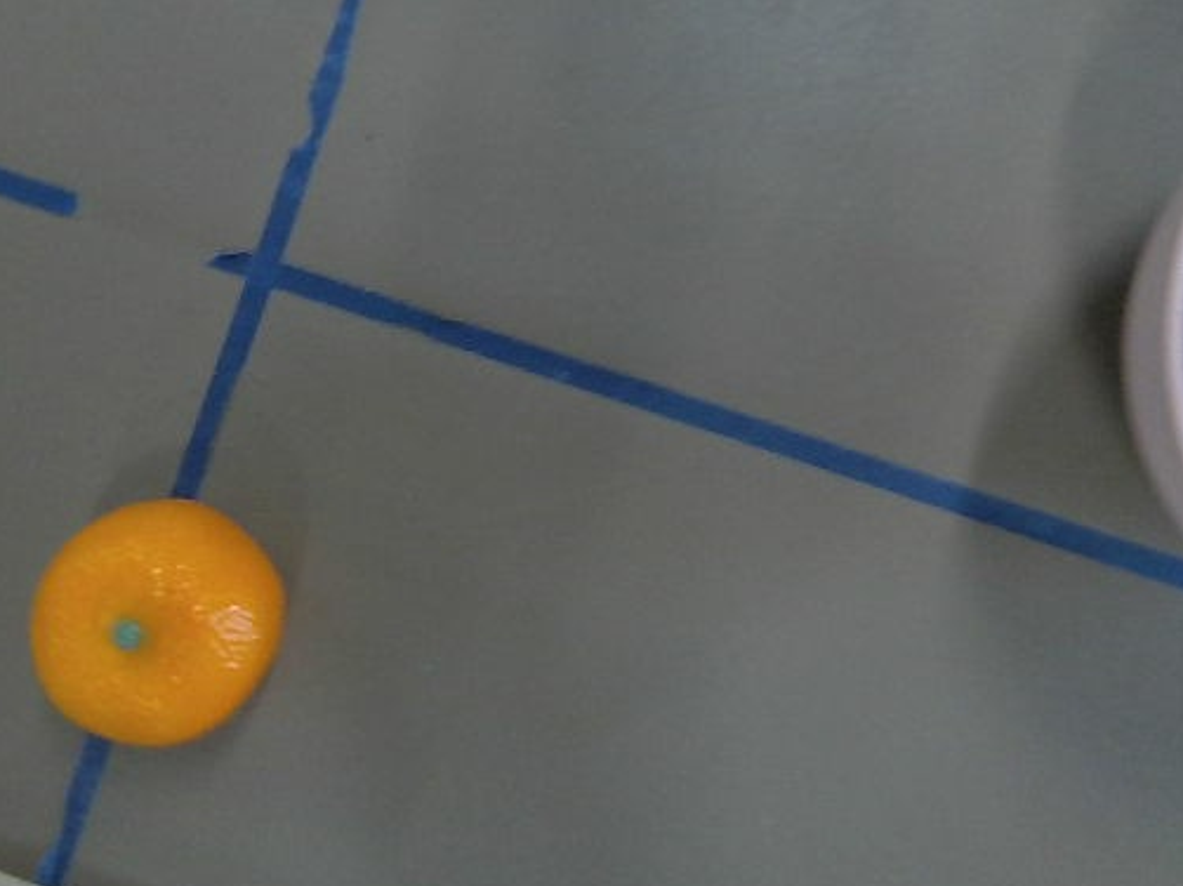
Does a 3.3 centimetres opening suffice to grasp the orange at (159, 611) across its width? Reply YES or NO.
NO

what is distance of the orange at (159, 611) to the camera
34.6 centimetres

